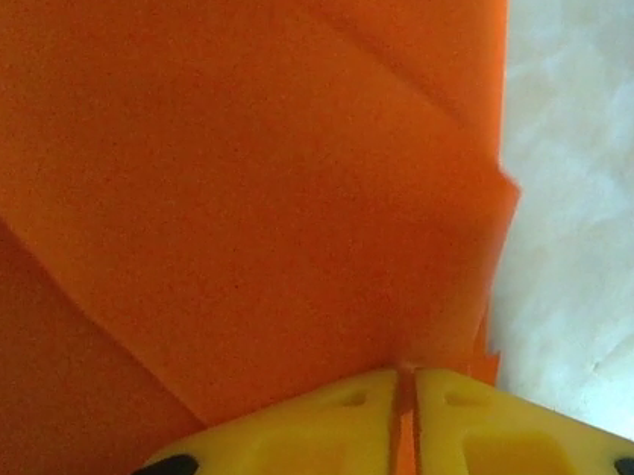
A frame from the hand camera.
**left/right distance from the fingertips to the orange paper sheet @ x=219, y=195
A) 2.1 centimetres to the right
B) 2.1 centimetres to the left**
B)

**In the camera on the hand, the orange paper sheet is how much up or down from the gripper center line?
A) 4.1 centimetres down
B) 4.1 centimetres up**
B)

